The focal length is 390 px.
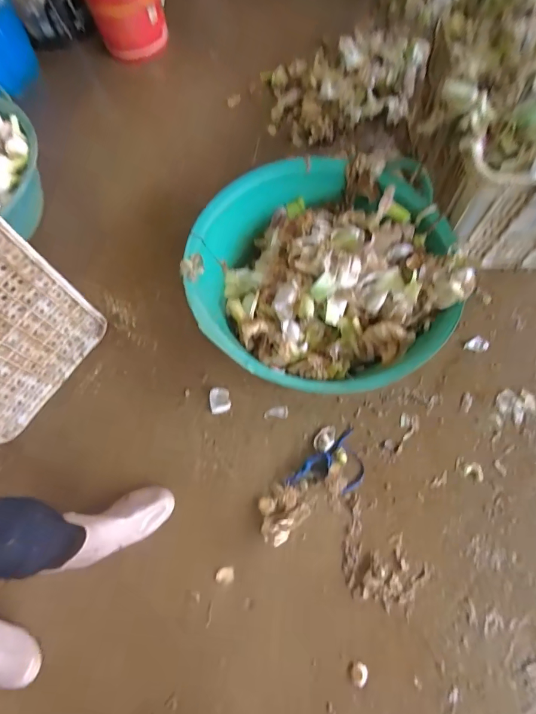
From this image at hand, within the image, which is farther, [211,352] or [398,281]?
[211,352]

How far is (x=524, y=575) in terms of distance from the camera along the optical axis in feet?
2.48

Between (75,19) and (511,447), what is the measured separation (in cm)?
189.9

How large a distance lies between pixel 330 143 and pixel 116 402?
926 millimetres

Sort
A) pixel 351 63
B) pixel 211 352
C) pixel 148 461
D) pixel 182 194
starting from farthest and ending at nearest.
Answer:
pixel 182 194 > pixel 351 63 > pixel 211 352 > pixel 148 461

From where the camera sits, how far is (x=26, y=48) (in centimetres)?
123.3

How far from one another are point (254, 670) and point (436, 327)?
729 millimetres

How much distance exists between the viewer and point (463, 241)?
923 mm

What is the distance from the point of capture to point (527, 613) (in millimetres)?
737

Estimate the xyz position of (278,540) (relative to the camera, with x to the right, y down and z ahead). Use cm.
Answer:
(2.0, 35.5, 75.9)

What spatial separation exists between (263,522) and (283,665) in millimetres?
247

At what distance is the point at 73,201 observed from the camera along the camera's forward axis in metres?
1.79

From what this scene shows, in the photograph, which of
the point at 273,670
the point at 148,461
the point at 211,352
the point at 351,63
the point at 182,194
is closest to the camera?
the point at 273,670

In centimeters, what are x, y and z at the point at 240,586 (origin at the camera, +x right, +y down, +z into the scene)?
(-5.4, 44.2, 75.7)

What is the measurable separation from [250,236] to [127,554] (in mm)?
783

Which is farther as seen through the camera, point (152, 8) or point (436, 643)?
point (152, 8)

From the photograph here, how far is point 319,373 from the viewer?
0.82 meters

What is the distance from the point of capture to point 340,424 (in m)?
0.88

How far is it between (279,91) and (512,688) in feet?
5.36

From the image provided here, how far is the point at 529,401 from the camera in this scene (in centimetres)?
87.3

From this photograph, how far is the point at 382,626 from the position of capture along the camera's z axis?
2.381 feet

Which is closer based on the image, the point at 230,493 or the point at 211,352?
the point at 230,493

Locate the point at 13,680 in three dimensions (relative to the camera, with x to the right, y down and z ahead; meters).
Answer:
(-0.453, 0.575, 0.699)
